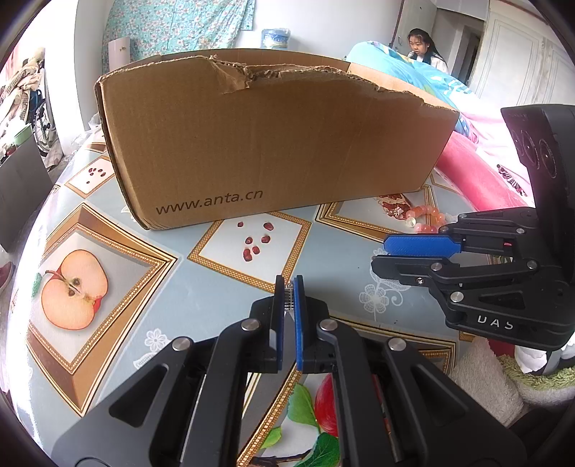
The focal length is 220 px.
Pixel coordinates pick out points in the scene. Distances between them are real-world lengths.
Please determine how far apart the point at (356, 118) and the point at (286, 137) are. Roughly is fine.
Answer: 5cm
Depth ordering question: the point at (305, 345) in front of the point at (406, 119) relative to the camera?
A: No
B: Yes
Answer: B: Yes
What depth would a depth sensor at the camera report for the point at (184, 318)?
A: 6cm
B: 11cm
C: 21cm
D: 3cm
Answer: B: 11cm
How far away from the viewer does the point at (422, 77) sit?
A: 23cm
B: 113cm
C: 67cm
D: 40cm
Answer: D: 40cm
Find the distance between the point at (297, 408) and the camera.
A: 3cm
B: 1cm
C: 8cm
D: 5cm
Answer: C: 8cm
